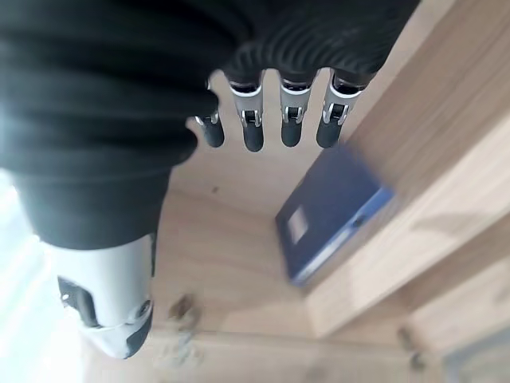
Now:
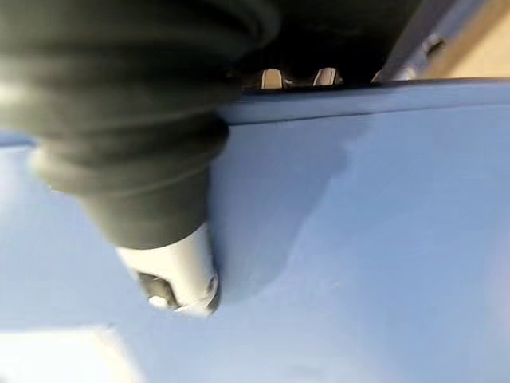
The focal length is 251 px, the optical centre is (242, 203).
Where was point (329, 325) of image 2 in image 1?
out of view
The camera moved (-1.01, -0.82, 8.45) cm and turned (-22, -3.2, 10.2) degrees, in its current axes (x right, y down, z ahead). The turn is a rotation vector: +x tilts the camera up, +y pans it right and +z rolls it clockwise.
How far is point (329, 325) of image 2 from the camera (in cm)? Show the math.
Same point in image 1: out of view, so can't triangulate
Depth ≈ 12.9 cm
